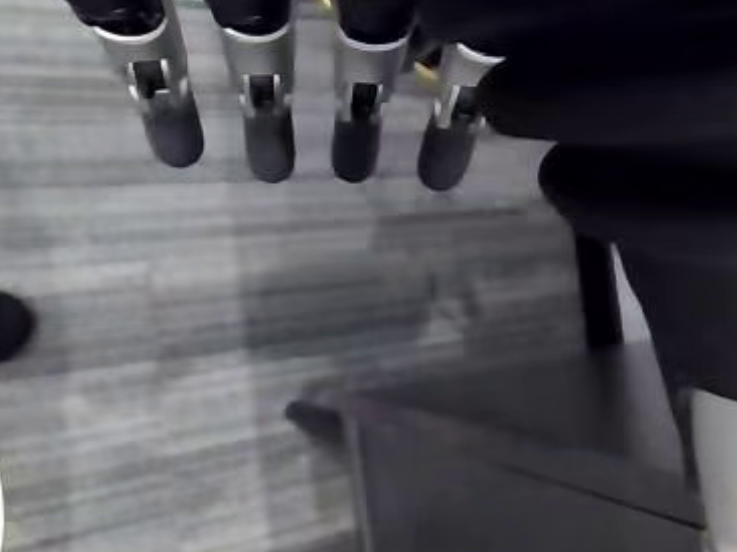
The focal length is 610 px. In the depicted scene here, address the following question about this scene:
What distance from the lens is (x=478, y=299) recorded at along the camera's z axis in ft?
2.56

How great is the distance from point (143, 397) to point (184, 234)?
16.7 centimetres

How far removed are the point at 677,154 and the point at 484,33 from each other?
22 millimetres

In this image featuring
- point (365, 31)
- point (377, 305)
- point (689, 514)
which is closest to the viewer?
point (365, 31)

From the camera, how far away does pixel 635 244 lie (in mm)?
68

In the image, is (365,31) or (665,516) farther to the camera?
(665,516)

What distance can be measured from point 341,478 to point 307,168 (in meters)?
0.35

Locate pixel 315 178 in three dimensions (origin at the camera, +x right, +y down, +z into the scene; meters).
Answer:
(-0.060, -0.109, 0.683)

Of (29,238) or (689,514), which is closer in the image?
(689,514)

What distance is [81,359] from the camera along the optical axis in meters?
0.55

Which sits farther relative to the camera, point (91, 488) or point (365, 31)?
point (91, 488)

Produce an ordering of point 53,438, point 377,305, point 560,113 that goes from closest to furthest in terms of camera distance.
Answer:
1. point 560,113
2. point 53,438
3. point 377,305

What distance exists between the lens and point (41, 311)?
0.53m

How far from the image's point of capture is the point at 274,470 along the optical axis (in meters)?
0.63

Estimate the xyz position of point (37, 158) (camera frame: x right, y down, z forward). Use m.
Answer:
(-0.307, -0.109, 0.546)

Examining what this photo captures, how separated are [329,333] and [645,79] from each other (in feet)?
2.06

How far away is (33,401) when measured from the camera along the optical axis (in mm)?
521

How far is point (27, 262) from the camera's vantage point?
1.745 ft

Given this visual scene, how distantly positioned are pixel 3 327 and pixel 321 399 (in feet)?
1.05

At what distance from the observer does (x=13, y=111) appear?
1.771ft

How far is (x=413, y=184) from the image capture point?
74.7 centimetres

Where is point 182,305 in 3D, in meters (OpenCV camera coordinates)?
(-0.187, 0.029, 0.598)

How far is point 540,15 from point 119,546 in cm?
61.1
